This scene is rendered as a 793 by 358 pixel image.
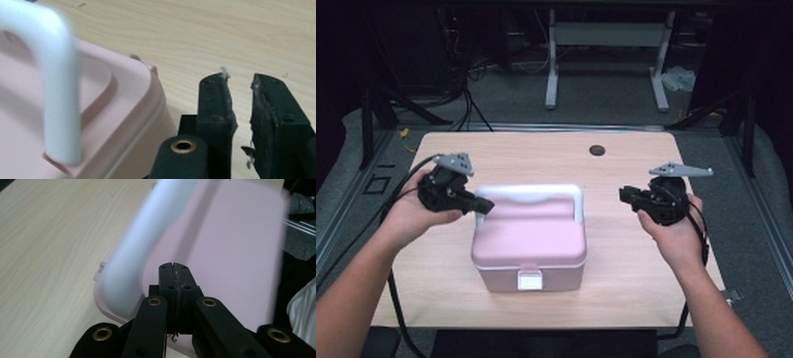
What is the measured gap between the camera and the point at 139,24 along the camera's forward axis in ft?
1.609

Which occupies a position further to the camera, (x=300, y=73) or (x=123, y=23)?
(x=123, y=23)

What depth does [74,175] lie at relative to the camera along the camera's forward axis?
7.12 inches

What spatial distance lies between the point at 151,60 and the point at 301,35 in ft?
0.677

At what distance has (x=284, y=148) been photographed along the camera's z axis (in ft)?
0.240

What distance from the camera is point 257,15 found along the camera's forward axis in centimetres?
42.7

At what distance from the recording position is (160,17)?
48.6cm

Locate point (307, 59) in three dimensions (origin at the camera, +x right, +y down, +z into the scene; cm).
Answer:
(18.4, -3.7, 35.1)

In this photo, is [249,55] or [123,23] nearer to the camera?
[249,55]

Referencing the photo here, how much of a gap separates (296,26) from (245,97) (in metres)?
0.142

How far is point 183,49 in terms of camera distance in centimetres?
42.4

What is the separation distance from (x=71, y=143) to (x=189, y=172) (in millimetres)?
128

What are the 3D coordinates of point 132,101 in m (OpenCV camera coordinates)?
(-0.016, 0.008, 0.205)

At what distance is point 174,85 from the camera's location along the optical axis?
0.387m

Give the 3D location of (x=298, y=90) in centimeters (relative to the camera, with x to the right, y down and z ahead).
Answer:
(16.0, 0.1, 32.6)

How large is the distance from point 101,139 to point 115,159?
0.055 ft

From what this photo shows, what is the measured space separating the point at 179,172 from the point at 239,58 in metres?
0.342

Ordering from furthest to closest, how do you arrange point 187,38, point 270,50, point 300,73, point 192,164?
point 187,38 → point 270,50 → point 300,73 → point 192,164

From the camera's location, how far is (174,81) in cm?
39.1

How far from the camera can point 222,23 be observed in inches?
17.23

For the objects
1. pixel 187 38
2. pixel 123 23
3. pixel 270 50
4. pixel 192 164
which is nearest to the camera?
pixel 192 164

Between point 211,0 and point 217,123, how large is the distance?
43.7 centimetres

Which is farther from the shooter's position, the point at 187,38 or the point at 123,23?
the point at 123,23
